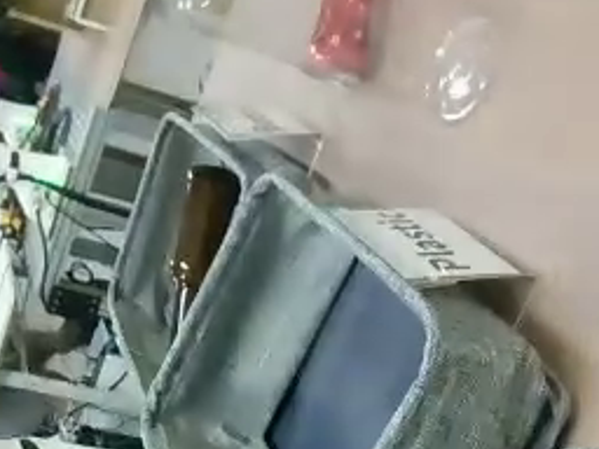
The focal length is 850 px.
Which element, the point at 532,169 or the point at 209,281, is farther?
the point at 209,281

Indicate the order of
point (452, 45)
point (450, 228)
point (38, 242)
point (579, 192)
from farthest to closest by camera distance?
point (38, 242) → point (452, 45) → point (450, 228) → point (579, 192)

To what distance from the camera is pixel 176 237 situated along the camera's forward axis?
919 millimetres

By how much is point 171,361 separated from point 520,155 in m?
0.309

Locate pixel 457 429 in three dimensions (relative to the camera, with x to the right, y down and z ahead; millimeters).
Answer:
(74, 90, 376)

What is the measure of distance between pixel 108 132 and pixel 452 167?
1.986 meters

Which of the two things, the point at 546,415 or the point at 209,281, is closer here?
the point at 546,415

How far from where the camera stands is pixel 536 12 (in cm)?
51.2

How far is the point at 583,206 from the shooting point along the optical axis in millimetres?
439

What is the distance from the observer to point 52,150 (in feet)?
8.060

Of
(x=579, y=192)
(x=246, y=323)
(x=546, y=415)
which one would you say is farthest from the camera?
(x=246, y=323)

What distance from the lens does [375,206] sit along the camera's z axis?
62.5 cm

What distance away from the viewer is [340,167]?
0.691m

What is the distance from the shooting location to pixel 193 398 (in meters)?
0.652

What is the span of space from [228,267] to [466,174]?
0.197 metres

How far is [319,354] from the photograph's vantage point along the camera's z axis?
62.2 cm

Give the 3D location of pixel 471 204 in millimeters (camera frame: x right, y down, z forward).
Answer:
(108, -14, 526)

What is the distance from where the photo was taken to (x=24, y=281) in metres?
2.382

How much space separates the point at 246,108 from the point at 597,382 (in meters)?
0.579

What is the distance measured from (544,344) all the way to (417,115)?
0.224 metres

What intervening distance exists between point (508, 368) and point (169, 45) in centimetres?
272.6

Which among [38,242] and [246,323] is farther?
[38,242]

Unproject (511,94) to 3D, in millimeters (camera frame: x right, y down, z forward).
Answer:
(133, -82, 518)
